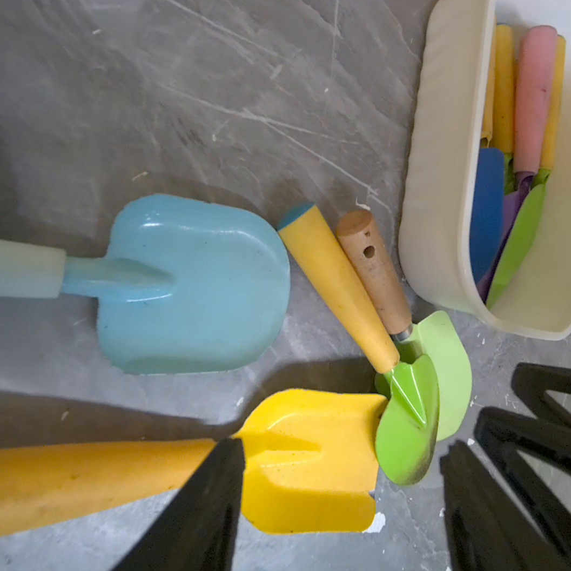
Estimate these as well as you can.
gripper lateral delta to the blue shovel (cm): 7 left
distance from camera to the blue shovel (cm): 17
